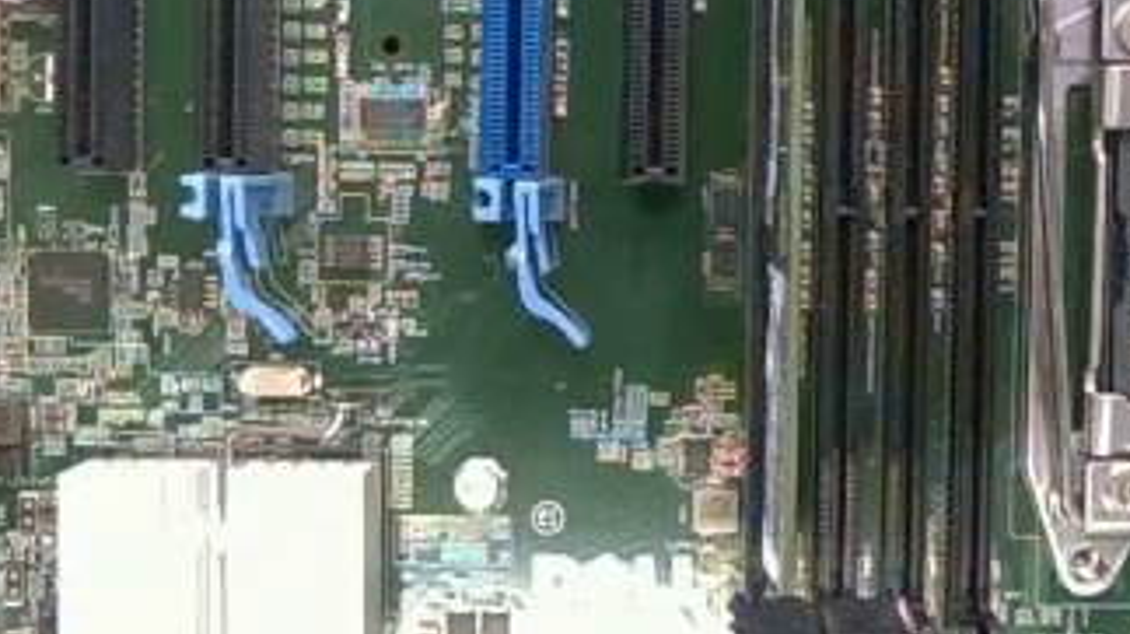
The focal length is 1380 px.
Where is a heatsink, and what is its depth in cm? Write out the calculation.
Pixel: (215, 583)
Edge pixels: (57, 612), (379, 612)
Size in pixels = 379 - 57 = 322 px
Actual size ≈ 4.5 cm
Distance from the camera = focal length × actual size / size in pixels = 1380 × 4.5 / 322 = 19.3 cm
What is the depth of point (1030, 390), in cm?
21.0
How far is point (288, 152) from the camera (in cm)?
20.6
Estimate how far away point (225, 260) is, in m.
0.19
